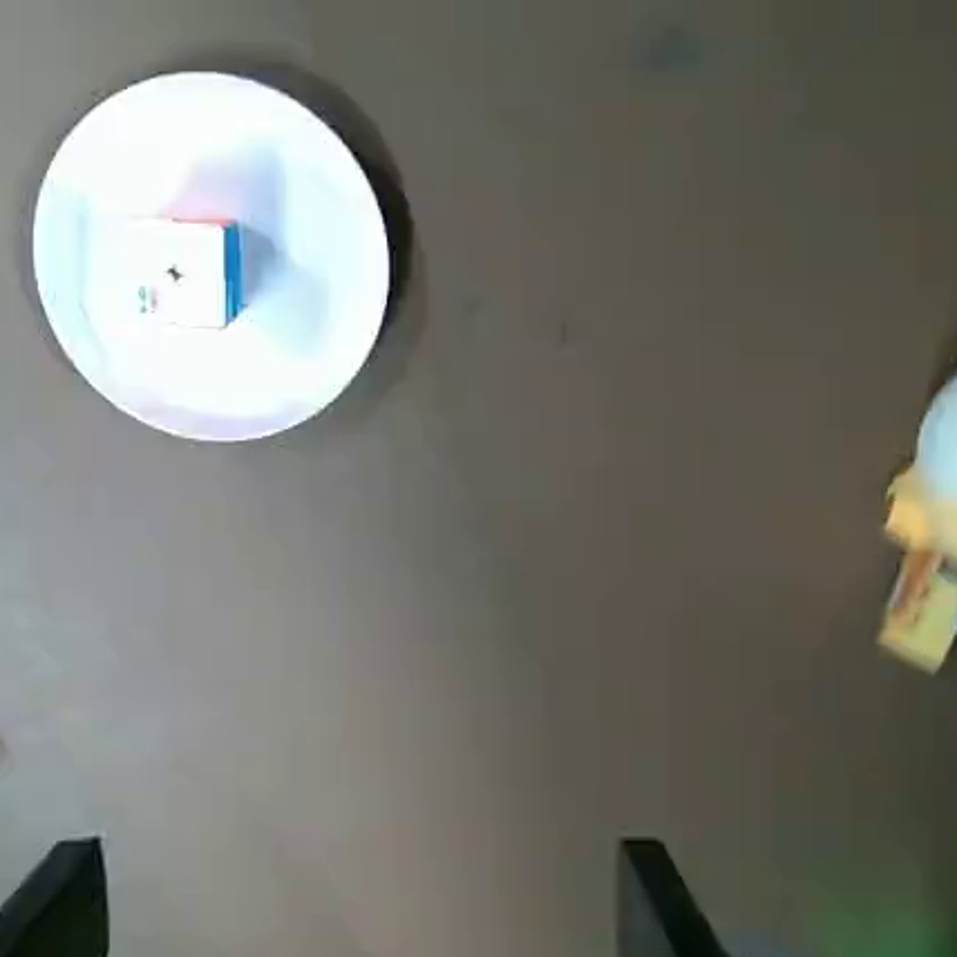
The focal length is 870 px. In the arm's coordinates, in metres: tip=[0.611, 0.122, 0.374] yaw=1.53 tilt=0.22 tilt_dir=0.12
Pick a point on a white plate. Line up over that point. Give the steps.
White plate: pixel (193, 144)
Going straight down, the gripper lands at: (380, 429)
Offset right in the image ≈ -0.091 m
Offset up in the image ≈ 0.152 m
Image right, in the arm's axes = (cos(yaw), sin(yaw)) = (cos(1.53), sin(1.53)) = (0.041, 0.999)
Image up, in the arm's axes = (-sin(yaw), cos(yaw)) = (-0.999, 0.041)
Move = offset right × image right + offset up × image up = -0.091 × (0.041, 0.999) + 0.152 × (-0.999, 0.041) = (-0.156, -0.085) m
Goal = tip + move = (0.611, 0.122) + (-0.156, -0.085) = (0.455, 0.037) m
Distance to move = √((-0.156)² + (-0.085)²) = 0.178 m
Lined up before the move (within 0.02 m)? 0.178 ≥ 0.02, so no
